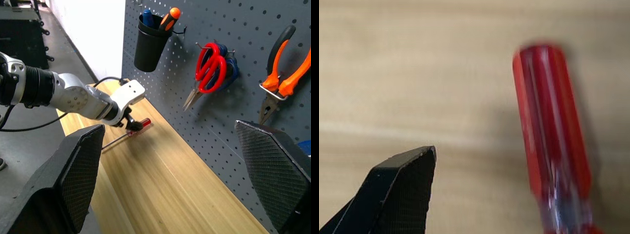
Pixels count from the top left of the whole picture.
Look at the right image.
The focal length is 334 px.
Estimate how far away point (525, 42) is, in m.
0.166
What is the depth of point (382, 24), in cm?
18.6
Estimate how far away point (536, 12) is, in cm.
17.3
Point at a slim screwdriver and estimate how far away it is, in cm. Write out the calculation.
Position in the image: (551, 142)
Endpoints: (532, 192), (591, 182)
Apparent size = sqrt((591 - 532)^2 + (192 - 182)^2) = 60 px
Real size: about 2.2 cm
Depth = focal length * real size / apparent size = 334 * 2.2 / 60 = 12.2 cm
